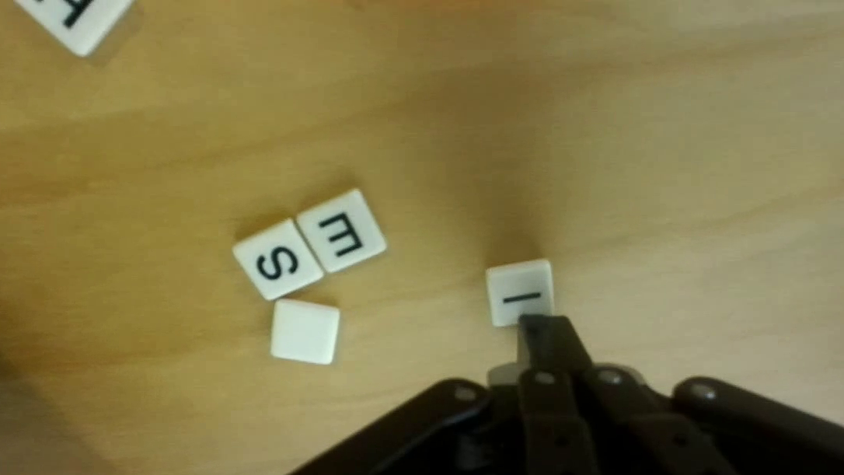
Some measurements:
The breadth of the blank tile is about 1.9cm.
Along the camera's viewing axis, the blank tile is 17.0cm out.
